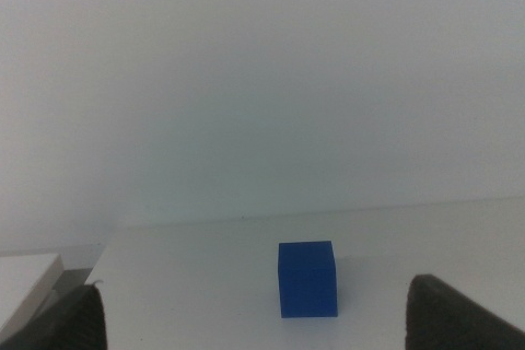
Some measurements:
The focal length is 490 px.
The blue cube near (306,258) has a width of 1.9 in.
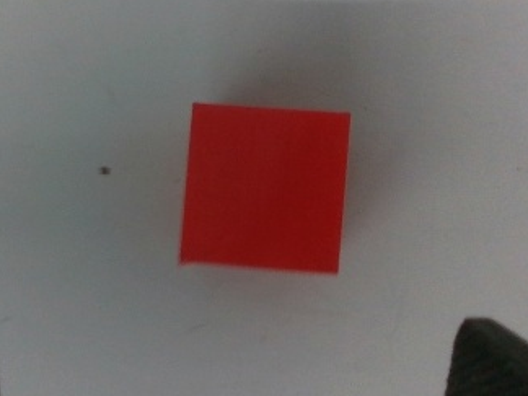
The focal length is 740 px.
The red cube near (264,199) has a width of 1.9 in.
